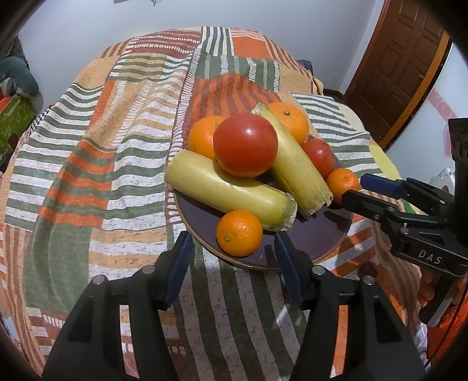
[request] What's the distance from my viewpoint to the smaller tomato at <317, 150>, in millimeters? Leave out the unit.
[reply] 167
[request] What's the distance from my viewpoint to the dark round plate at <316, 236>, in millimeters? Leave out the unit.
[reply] 152
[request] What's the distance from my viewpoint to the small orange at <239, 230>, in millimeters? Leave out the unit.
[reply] 119
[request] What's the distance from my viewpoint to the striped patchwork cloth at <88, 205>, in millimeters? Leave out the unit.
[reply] 145
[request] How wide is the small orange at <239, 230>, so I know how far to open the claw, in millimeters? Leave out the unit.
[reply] 33
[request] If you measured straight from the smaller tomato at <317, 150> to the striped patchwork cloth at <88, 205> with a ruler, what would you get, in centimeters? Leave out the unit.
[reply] 24.9
